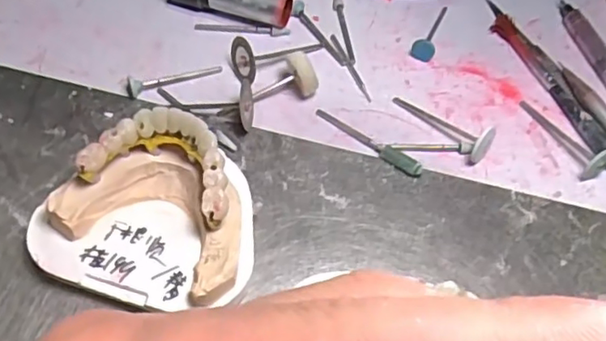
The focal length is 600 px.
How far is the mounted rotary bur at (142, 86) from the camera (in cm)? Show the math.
Edges: (126, 83), (221, 71)
Real span ≈ 4.3 cm
Span in the image = sqrt((221 - 126)^2 + (83 - 71)^2) = 96 px
Distance from the camera = focal length * real span / span in the image = 600 * 4.3 / 96 = 26.9 cm
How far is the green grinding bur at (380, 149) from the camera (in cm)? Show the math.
Edges: (316, 111), (421, 173)
Real span ≈ 5.3 cm
Span in the image = sqrt((421 - 316)^2 + (173 - 111)^2) = 122 px
Distance from the camera = focal length * real span / span in the image = 600 * 5.3 / 122 = 26.1 cm
